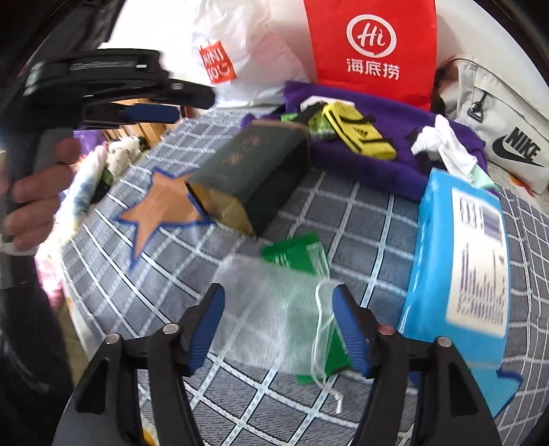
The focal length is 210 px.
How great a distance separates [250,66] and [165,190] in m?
0.263

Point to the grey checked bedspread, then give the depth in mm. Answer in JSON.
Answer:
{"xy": [360, 220], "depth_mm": 201}

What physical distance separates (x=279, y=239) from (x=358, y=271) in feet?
0.264

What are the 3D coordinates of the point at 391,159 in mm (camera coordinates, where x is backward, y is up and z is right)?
(-229, 94, 143)

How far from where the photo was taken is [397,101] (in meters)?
0.277

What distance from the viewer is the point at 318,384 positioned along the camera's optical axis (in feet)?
0.415

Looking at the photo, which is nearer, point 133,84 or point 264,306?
point 133,84

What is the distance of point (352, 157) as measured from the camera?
208 mm

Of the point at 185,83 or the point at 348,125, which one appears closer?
the point at 185,83

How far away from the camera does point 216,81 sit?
0.334 m

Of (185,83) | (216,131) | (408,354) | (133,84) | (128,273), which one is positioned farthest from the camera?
(216,131)

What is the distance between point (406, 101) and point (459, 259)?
32.2 cm

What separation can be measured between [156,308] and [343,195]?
231 mm

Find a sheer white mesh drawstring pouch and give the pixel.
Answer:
(275, 309)

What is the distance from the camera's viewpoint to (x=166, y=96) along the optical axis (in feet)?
0.334

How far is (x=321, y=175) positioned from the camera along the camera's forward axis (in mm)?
243

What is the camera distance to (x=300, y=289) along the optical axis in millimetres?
173

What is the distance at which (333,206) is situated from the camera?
216 mm

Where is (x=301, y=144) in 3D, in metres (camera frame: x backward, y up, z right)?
(-0.205, 0.092, 0.023)
